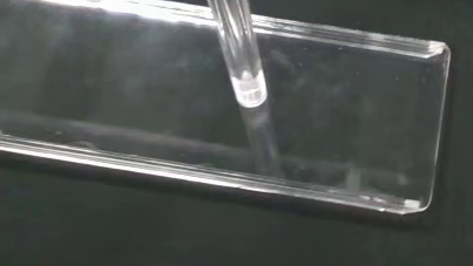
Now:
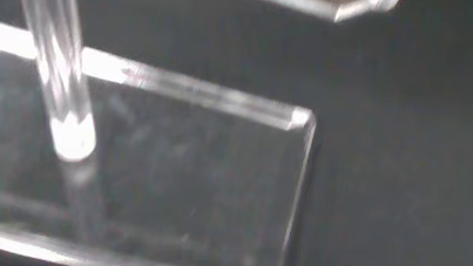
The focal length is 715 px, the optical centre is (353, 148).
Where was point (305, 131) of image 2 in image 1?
[442, 61]
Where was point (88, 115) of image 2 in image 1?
[260, 71]
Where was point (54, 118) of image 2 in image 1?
[233, 77]
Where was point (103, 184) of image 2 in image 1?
[276, 125]
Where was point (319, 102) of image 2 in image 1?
[452, 30]
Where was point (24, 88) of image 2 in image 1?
[204, 54]
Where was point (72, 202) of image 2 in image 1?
[252, 142]
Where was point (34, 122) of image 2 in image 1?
[215, 80]
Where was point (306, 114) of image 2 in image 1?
[441, 46]
